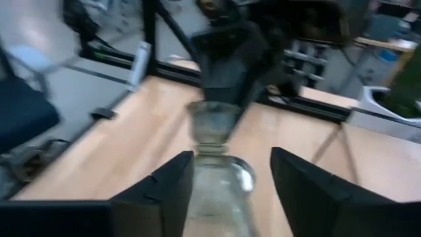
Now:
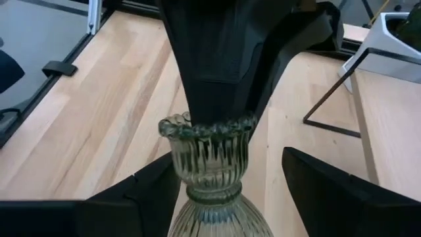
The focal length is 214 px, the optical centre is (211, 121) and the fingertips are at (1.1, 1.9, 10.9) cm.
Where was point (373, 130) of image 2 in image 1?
[361, 170]
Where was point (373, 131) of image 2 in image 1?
[361, 170]
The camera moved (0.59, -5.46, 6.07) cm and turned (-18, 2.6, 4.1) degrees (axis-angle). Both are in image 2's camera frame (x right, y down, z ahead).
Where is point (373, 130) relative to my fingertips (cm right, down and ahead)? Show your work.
In image 1: (361, 170)
Lens distortion: small
With the camera's turn undone = (361, 170) rotated by (18, -2.6, -4.1) degrees = (346, 91)
Parallax in y = 91 − 130 = -39 px
Pixels from centre = 91 − 121 = -30 px
Depth = (focal length × move down − pixels from centre × move ahead) / parallax = (214 × (-5.46) − (-30) × 6.07) / (-39) = (-1168.44 − (-182.1)) / (-39) = -986.34 / (-39) = 25.3 cm
Right of the camera ≈ 19.4 cm
Down from the camera ≈ 1.1 cm
Offset = (right, down, depth) − fingertips = (19.4, 1.1, 25.3) − (1.1, 1.9, 10.9) = (18.3, -0.8, 14.4) cm
Between the fingers? no
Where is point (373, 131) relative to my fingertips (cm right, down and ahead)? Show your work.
In image 1: (361, 170)
Lens distortion: small
With the camera's turn undone = (361, 170) rotated by (18, -2.6, -4.1) degrees = (346, 91)
Parallax in y = 91 − 131 = -40 px
Pixels from centre = 91 − 121 = -30 px
Depth = (focal length × move down − pixels from centre × move ahead) / parallax = (214 × (-5.46) − (-30) × 6.07) / (-40) = (-1168.44 − (-182.1)) / (-40) = -986.34 / (-40) = 24.7 cm
Right of the camera ≈ 19.0 cm
Down from the camera ≈ 1.2 cm
Offset = (right, down, depth) − fingertips = (19.0, 1.2, 24.7) − (1.1, 1.9, 10.9) = (17.9, -0.7, 13.8) cm
Between the fingers? no
